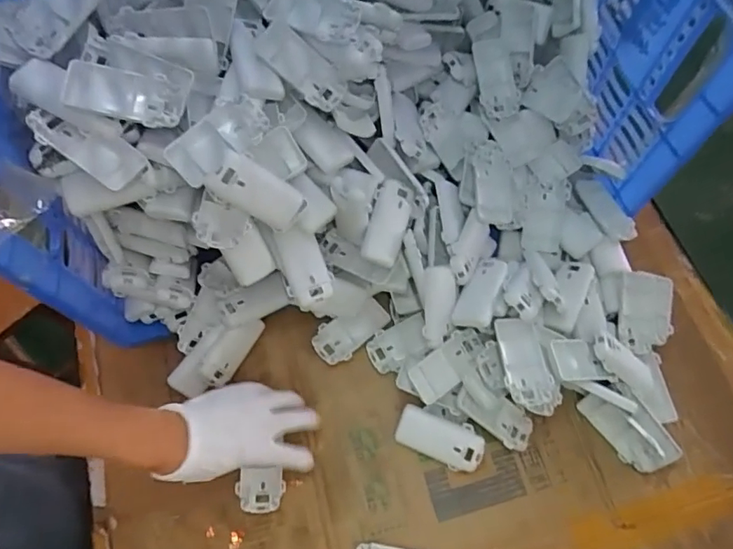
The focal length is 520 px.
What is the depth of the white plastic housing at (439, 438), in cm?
58.1
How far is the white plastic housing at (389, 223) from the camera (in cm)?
58.5
